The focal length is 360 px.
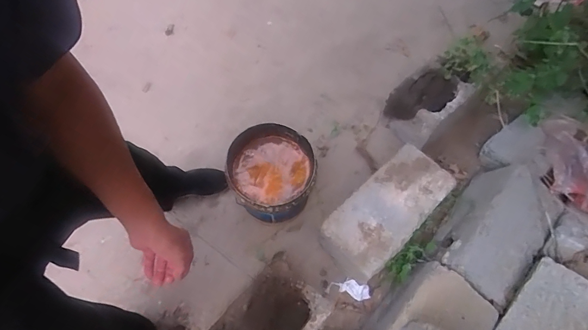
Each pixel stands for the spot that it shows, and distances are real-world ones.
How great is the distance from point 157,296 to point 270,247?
36.6 cm

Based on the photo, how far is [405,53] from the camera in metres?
1.396

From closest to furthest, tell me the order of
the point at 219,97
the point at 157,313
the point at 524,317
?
the point at 524,317 → the point at 157,313 → the point at 219,97

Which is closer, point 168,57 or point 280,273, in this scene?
point 280,273

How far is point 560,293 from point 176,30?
1.512 m

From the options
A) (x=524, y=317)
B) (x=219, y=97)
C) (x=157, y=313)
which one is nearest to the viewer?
(x=524, y=317)

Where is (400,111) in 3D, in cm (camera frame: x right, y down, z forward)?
(33.6, -16.9, 113.0)

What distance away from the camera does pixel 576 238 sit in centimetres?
91.2

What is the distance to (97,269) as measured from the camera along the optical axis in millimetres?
1088

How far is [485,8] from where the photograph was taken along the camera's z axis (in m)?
1.409

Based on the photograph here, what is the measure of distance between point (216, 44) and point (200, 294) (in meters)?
0.959

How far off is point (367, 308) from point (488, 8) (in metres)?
1.218

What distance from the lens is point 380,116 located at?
130.0 cm

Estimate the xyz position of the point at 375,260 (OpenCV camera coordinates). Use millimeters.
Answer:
(212, 249, 928)

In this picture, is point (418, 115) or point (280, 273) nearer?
point (280, 273)

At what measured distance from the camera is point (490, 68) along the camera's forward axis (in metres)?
1.100

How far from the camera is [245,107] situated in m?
1.372

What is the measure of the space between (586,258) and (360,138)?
0.717 metres

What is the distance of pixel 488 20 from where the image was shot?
4.593 feet

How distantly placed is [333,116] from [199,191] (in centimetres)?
56.0

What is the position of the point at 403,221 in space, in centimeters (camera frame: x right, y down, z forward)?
(29.5, 15.3, 96.5)

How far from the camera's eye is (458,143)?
4.178 feet

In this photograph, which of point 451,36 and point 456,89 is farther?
point 451,36
